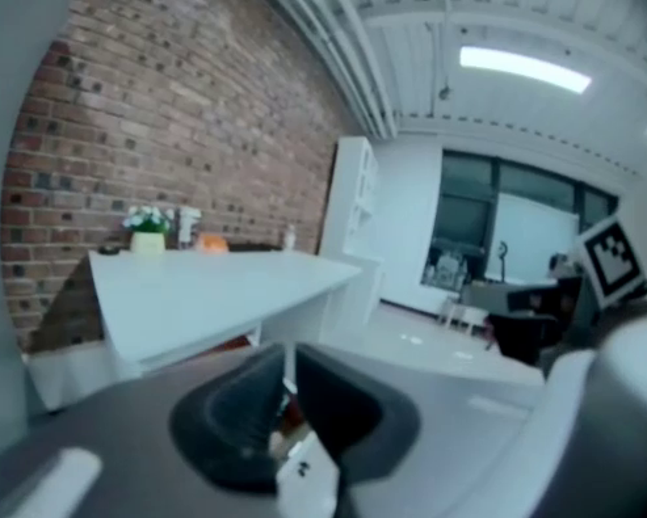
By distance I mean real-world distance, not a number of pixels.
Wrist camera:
### Tell me how far it is between the point at (419, 274) and the point at (225, 279). Round it.
2.7 m

### Tell me how far it is between the point at (429, 251) and the point at (461, 252). Round it.
0.5 m

### Tell me how far it is between the point at (446, 349) and the point at (276, 129). Round it.
2.4 m

### How far off is the point at (429, 251) from whoever took this picture? Round it.
Depth: 2.7 m.

### I need to know: is the point at (276, 129) nearer the camera than the point at (225, 279) is? True or false?
false

